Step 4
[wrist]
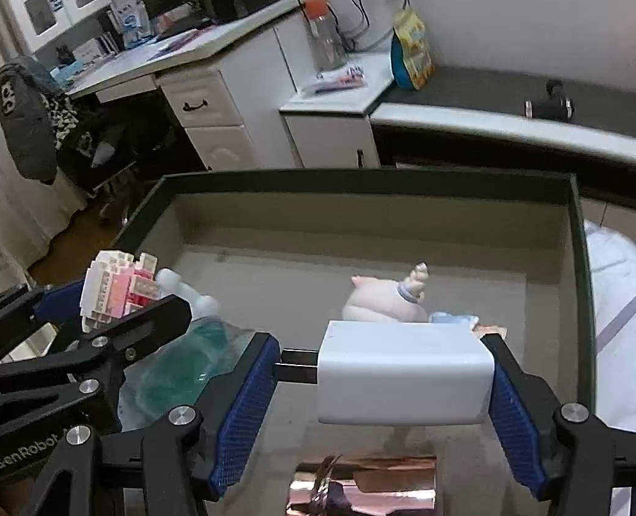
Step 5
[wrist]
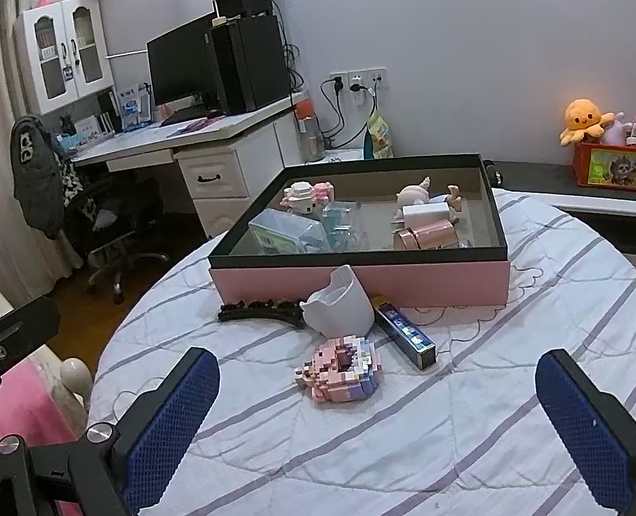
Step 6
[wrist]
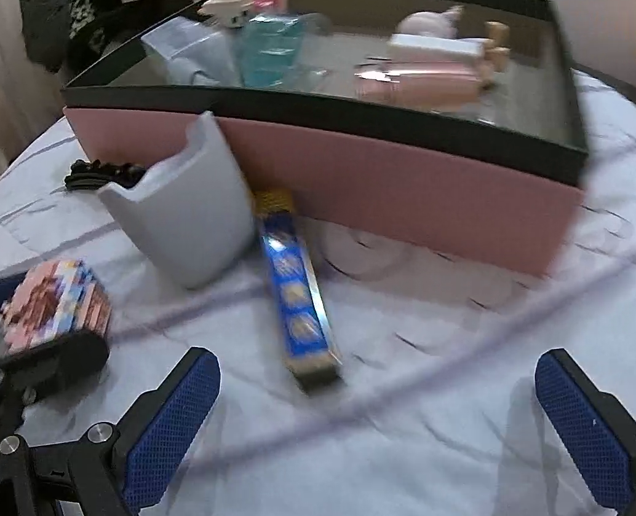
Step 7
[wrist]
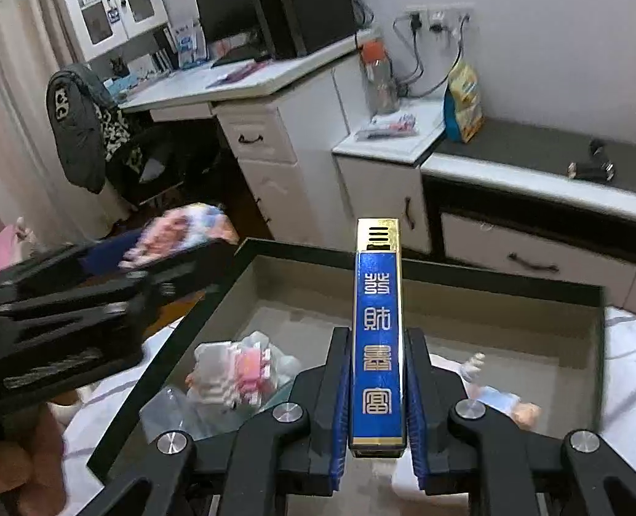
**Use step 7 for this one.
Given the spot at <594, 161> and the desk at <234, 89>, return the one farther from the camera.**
the desk at <234, 89>

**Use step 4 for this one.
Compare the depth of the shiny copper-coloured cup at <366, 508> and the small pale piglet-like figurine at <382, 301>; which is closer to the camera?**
the shiny copper-coloured cup

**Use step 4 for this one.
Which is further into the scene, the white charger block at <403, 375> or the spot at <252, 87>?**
the spot at <252, 87>

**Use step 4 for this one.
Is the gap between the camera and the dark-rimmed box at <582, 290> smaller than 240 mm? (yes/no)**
yes

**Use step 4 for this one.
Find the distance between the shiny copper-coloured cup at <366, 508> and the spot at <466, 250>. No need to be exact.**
154 mm

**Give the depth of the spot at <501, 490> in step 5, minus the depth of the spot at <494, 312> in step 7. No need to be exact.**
-64 mm

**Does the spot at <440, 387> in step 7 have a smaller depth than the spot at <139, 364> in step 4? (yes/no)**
yes

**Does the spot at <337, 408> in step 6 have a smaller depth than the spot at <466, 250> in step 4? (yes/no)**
yes

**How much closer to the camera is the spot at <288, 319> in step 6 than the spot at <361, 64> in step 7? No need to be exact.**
1035 mm

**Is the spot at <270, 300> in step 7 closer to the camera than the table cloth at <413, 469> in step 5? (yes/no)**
no

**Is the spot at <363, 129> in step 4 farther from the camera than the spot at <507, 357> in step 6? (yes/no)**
yes

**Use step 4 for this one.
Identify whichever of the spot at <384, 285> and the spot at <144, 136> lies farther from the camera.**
the spot at <144, 136>

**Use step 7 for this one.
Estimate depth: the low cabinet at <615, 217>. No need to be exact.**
670 mm

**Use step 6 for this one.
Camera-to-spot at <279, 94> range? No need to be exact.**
124 mm

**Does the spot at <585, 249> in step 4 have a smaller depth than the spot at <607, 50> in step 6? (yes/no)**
yes

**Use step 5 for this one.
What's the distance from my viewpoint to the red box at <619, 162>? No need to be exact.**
928 mm

